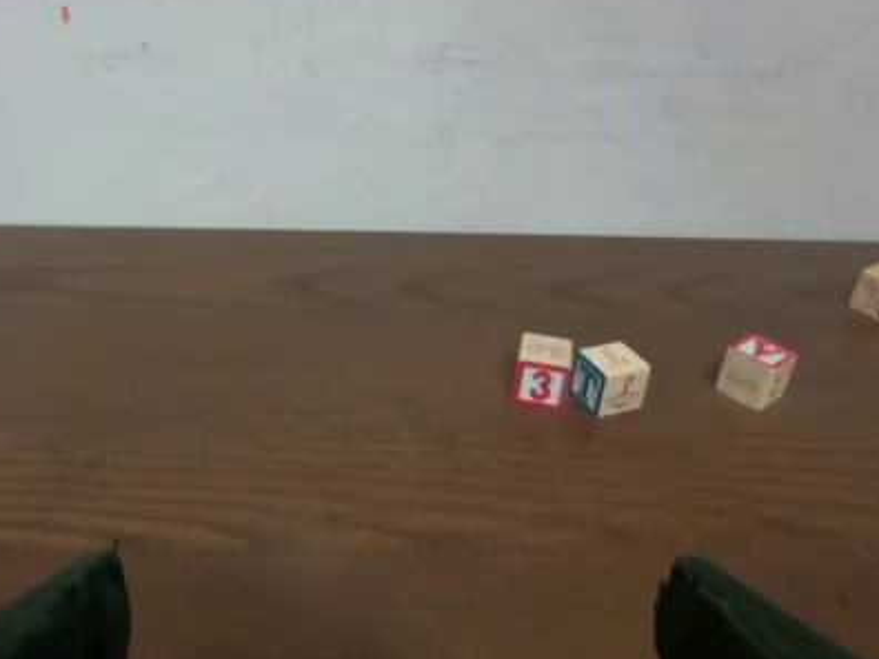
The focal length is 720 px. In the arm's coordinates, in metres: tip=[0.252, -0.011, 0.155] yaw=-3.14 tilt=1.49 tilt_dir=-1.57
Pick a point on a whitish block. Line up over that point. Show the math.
Whitish block: at (609, 369)
Where the gripper would land: below the picture
Error right in the picture ≈ 0.123 m
Error up in the picture ≈ 0.263 m
Picture right, in the arm's axes = (cos(yaw), sin(yaw)) = (cos(-3.14), sin(-3.14)) = (-1.000, -0.002)
Picture up, in the arm's axes = (-sin(yaw), cos(yaw)) = (0.002, -1.000)
Move = error right * picture right + error up * picture up = 0.123 * (-1.000, -0.002) + 0.263 * (0.002, -1.000) = (-0.122, -0.263) m
Target = tip + move = (0.252, -0.011) + (-0.122, -0.263) = (0.130, -0.274) m
Length of the move = sqrt((-0.122)^2 + (-0.263)^2) = 0.290 m
Lined up already (within 0.02 m)? 0.290 >= 0.02, so no
